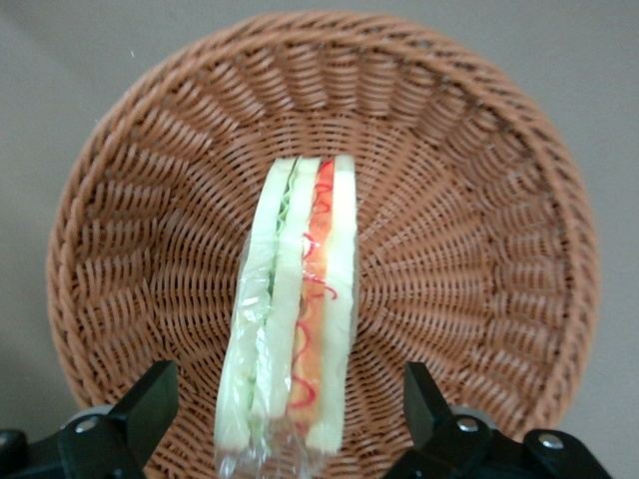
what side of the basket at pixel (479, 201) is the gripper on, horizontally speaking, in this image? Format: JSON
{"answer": "left"}

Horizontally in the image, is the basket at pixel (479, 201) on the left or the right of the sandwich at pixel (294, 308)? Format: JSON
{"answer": "right"}

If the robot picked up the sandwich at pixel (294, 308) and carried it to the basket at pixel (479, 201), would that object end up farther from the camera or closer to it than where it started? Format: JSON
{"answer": "farther"}

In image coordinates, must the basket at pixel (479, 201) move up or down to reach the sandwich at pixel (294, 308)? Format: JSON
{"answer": "down"}

